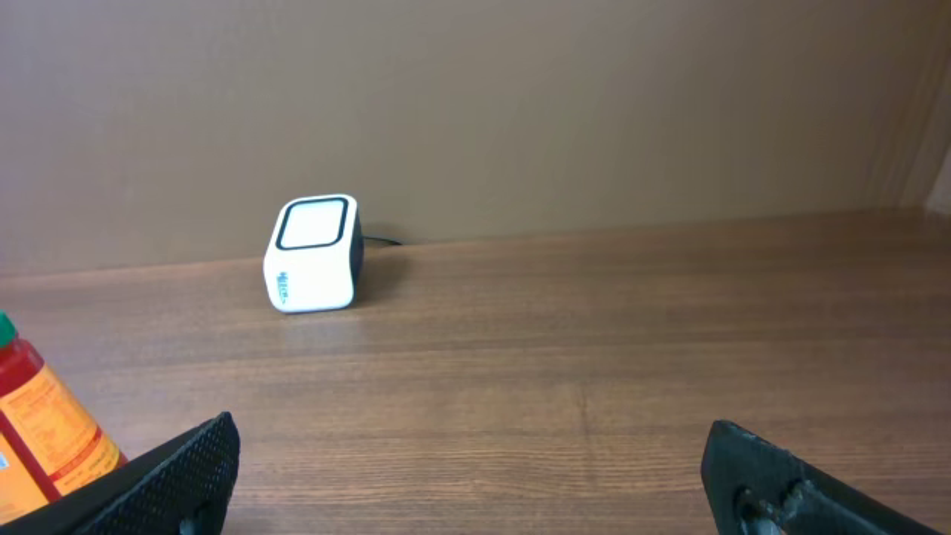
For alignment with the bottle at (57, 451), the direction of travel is left.
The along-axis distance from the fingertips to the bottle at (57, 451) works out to 0.10 m.
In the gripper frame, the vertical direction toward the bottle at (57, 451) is down.
